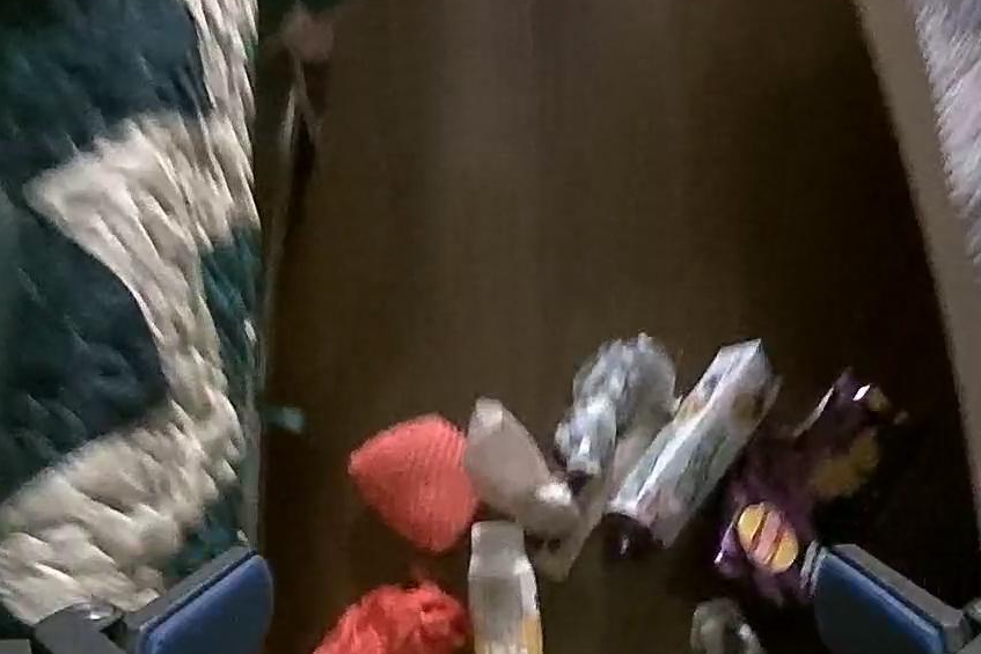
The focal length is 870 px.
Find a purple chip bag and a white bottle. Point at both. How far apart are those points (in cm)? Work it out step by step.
Purple chip bag: at (788, 505), depth ≈ 66.3 cm
White bottle: at (513, 476), depth ≈ 61.1 cm
Difference in the image plane ≈ 21.7 cm
Depth difference = 66.3 - 61.1 = 5.2 cm
Total distance = √(difference in the image plane² + depth difference²) = √(21.7² + 5.2²) = 22.3 cm
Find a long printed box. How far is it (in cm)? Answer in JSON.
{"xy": [701, 458], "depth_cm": 65.2}
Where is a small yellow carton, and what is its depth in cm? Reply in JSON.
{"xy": [504, 615], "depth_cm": 60.6}
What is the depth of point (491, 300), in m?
0.739
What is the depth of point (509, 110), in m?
0.814
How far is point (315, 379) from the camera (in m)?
0.700
